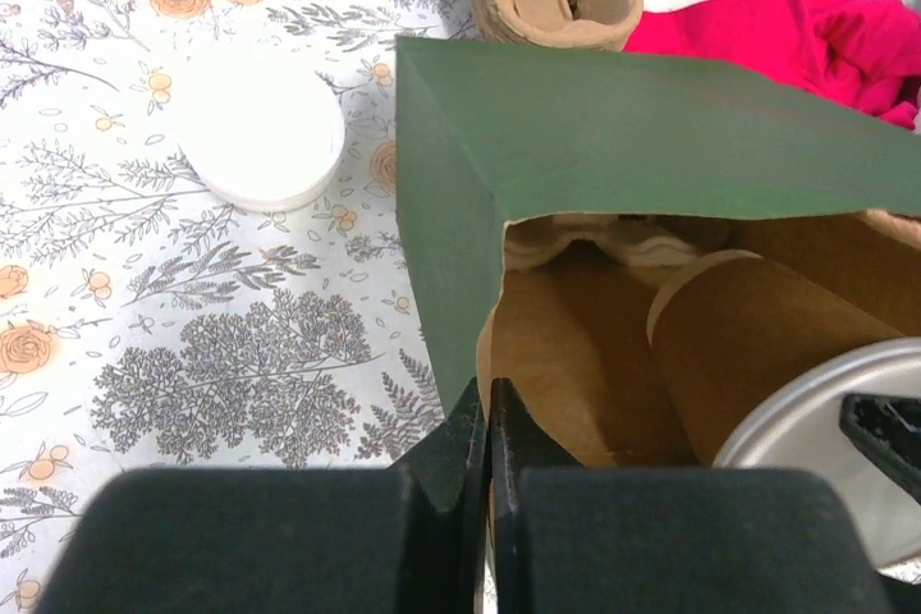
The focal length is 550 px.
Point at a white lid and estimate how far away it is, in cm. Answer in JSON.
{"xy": [260, 118], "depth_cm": 32.7}
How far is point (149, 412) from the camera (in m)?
0.311
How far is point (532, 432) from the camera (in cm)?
10.1
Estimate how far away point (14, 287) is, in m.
0.307
